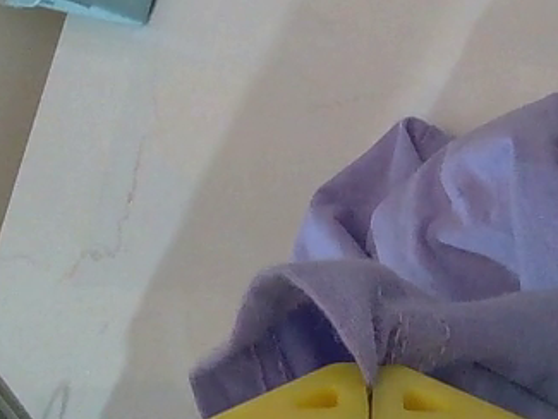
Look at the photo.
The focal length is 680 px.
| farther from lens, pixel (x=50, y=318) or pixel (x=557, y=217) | Pixel (x=50, y=318). |
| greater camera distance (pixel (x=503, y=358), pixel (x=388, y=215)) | Pixel (x=388, y=215). |
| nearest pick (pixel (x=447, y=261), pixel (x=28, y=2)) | Pixel (x=447, y=261). |
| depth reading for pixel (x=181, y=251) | 45.2 cm. |
